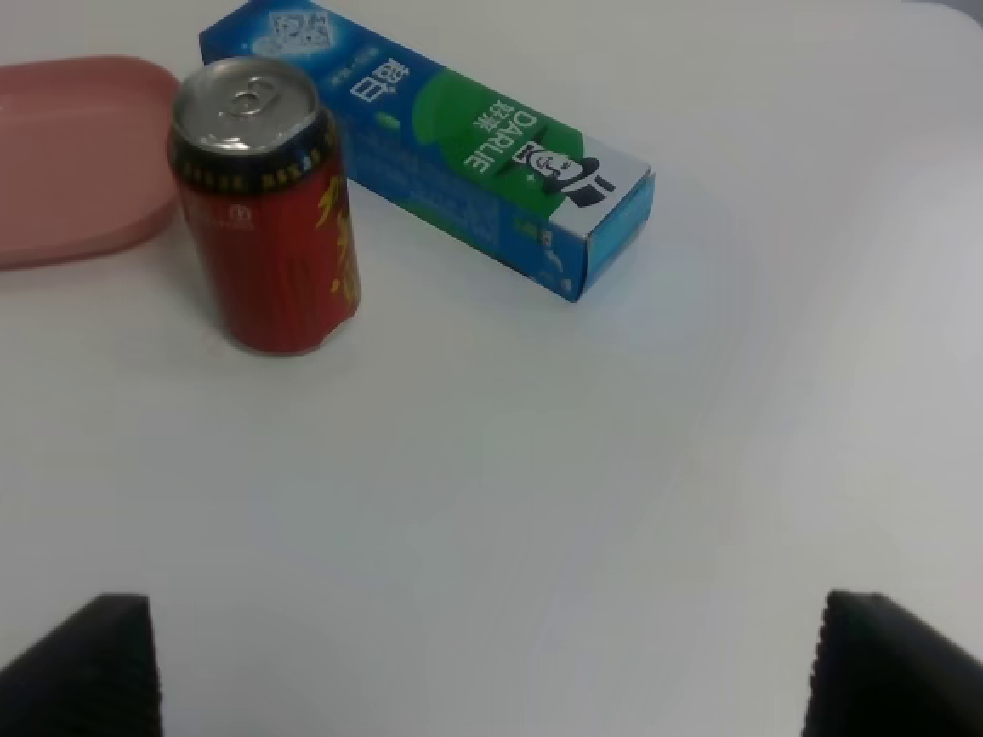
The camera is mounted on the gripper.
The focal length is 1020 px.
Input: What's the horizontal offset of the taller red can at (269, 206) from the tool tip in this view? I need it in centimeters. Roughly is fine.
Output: 8 cm left.
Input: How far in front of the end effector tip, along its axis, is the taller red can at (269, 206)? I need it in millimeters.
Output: The taller red can at (269, 206) is 292 mm ahead.
